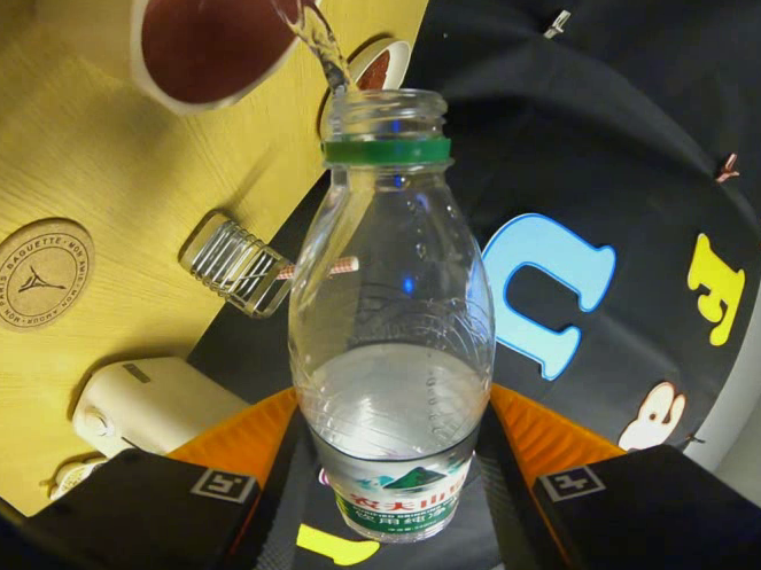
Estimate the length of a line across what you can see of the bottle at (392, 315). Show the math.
True span ≈ 5.6 cm
Edges: (289, 315), (491, 315)
Span in pixels = 491 - 289 = 202 px
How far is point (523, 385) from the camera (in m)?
0.638
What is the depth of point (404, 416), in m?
0.092
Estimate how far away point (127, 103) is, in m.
0.171
